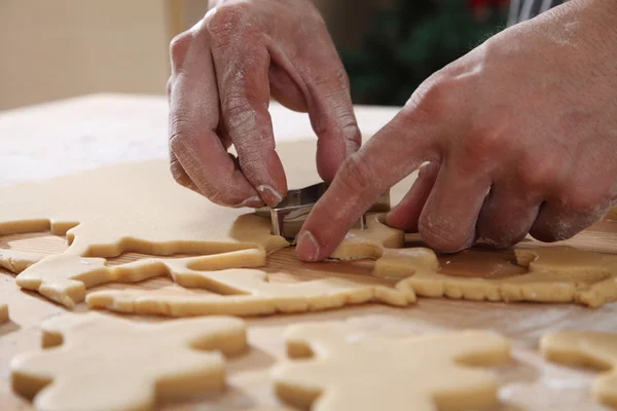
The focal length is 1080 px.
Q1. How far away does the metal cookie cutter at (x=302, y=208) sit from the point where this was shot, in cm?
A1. around 54.4 centimetres

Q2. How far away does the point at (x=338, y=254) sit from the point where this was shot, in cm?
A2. around 52.5 centimetres

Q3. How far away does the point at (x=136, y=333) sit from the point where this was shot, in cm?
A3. around 42.7 centimetres

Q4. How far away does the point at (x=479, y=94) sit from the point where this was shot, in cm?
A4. around 48.4 centimetres

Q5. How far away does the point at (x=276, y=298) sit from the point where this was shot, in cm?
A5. around 46.3 centimetres

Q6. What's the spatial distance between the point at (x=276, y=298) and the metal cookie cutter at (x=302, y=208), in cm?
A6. around 9.0 centimetres

